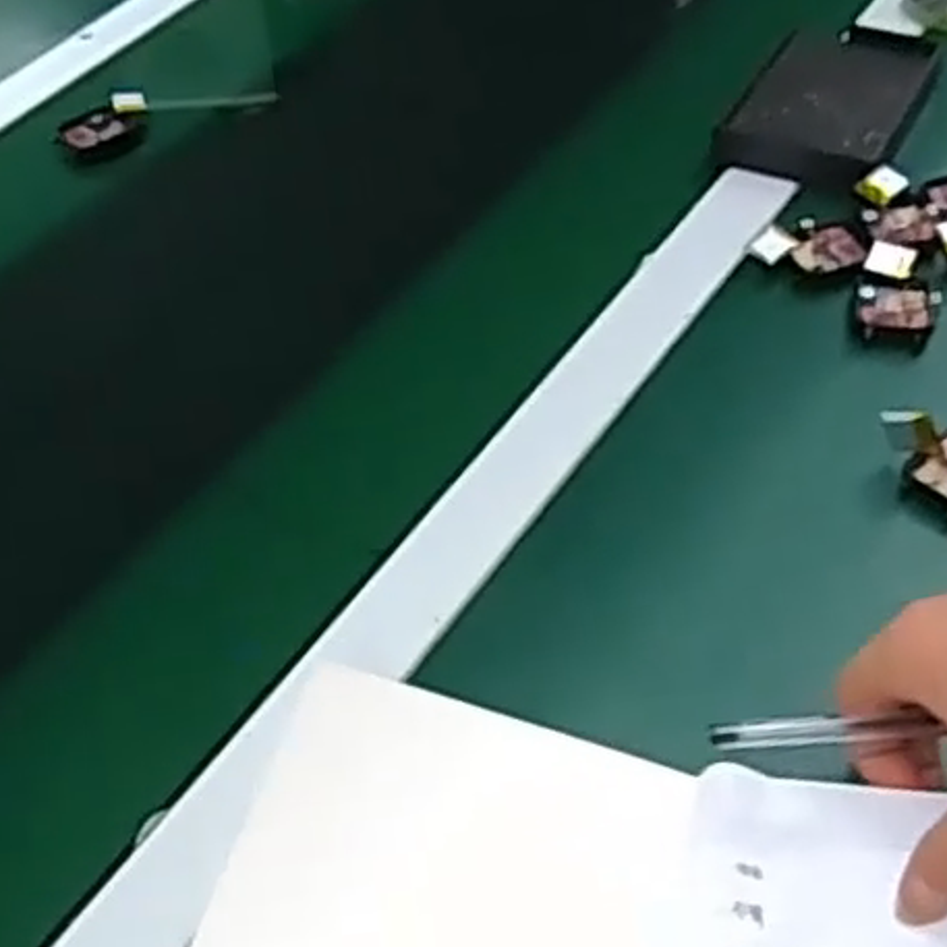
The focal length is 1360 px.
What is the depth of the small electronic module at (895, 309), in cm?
65.6
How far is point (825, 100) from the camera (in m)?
0.764
